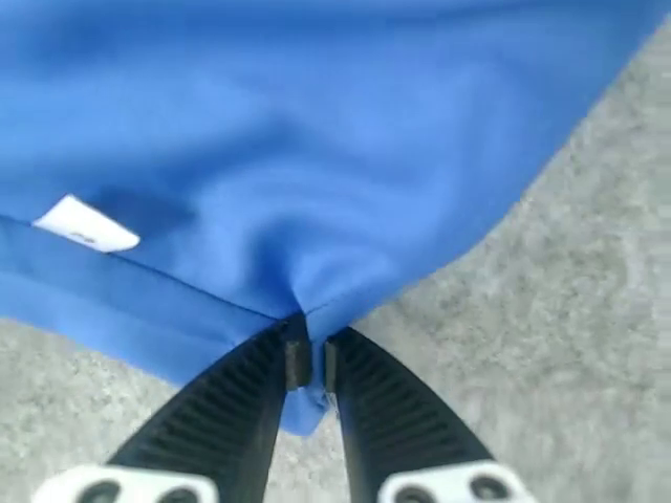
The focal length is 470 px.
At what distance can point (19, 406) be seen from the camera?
0.448ft

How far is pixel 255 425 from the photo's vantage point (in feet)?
0.301

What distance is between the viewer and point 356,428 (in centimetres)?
9.4

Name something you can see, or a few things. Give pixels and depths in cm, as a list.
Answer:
- small white label [84, 225]: 11.5 cm

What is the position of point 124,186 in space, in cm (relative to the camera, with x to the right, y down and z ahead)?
(-5.3, -1.6, 11.3)

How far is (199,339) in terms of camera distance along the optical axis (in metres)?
0.126

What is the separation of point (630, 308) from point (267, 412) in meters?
0.102

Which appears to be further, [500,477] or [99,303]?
[99,303]

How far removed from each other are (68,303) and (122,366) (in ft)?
0.080

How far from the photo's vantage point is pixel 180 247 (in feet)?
0.393

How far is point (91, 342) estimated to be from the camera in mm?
123

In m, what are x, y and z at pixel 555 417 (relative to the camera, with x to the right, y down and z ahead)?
(0.064, 0.051, 0.145)

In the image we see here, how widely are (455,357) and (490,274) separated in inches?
1.07

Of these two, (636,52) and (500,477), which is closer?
(500,477)

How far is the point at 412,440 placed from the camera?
8.8 centimetres

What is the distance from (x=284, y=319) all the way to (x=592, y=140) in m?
0.088

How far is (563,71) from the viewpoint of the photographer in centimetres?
10.3

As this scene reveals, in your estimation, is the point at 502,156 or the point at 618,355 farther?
the point at 618,355
